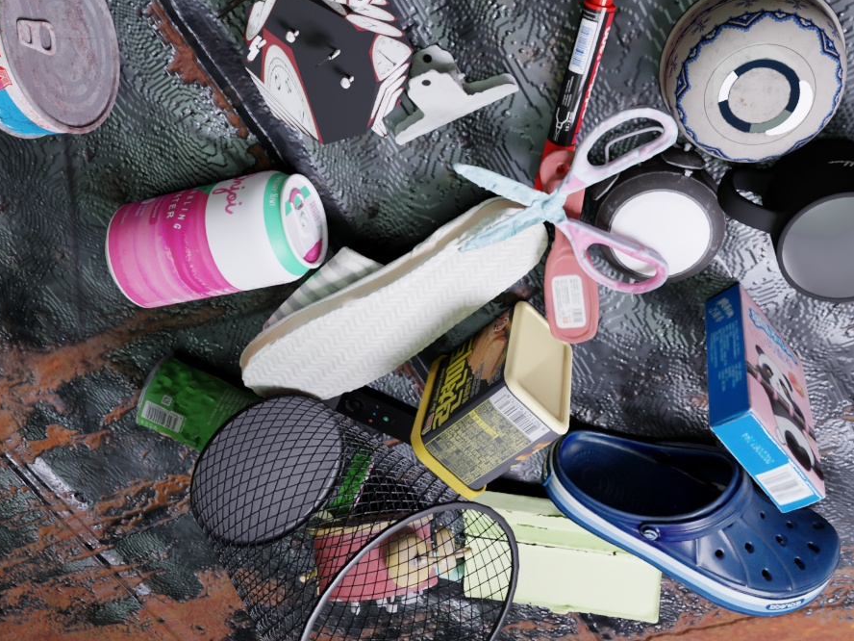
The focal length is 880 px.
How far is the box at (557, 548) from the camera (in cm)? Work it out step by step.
Edges: (475, 498), (657, 620)
Physical span ≈ 20.6 cm
Apparent span = sqrt((657 - 475)^2 + (620 - 498)^2) = 219 px
Depth = focal length * physical span / apparent span = 880 * 20.6 / 219 = 82.8 cm
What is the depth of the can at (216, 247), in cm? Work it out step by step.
Edges: (107, 261), (326, 216)
Physical span ≈ 17.9 cm
Apparent span = sqrt((326 - 107)^2 + (261 - 216)^2) = 224 px
Depth = focal length * physical span / apparent span = 880 * 17.9 / 224 = 70.3 cm
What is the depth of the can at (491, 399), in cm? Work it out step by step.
Edges: (417, 457), (572, 347)
Physical span ≈ 15.0 cm
Apparent span = sqrt((572 - 417)^2 + (457 - 347)^2) = 190 px
Depth = focal length * physical span / apparent span = 880 * 15.0 / 190 = 69.5 cm
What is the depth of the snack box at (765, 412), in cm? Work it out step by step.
Edges: (738, 284), (781, 510)
Physical span ≈ 16.3 cm
Apparent span = sqrt((781 - 738)^2 + (510 - 284)^2) = 230 px
Depth = focal length * physical span / apparent span = 880 * 16.3 / 230 = 62.4 cm
